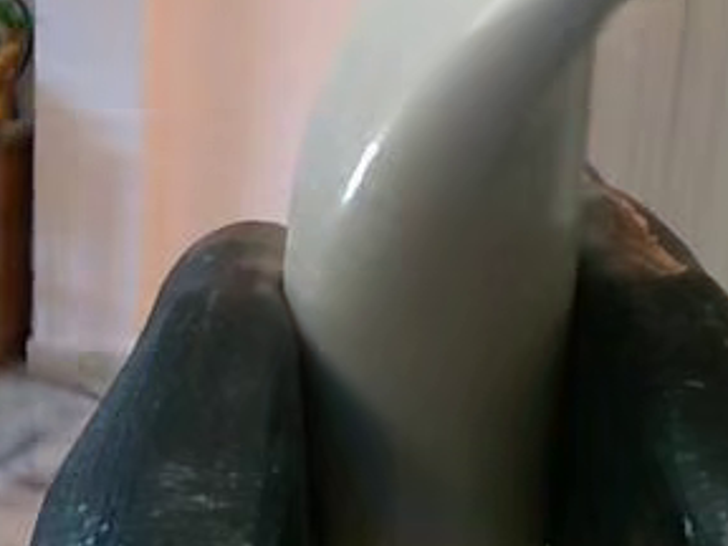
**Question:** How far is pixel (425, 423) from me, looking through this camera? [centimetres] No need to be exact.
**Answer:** 7 centimetres.

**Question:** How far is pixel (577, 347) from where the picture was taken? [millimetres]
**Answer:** 73 millimetres.

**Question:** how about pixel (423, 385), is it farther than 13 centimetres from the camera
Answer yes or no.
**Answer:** No.

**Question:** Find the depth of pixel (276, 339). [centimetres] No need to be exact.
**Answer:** 7 centimetres.

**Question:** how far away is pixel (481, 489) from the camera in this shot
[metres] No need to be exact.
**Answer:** 0.08 metres.

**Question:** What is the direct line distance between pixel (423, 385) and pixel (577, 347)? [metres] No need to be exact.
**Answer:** 0.01 metres.

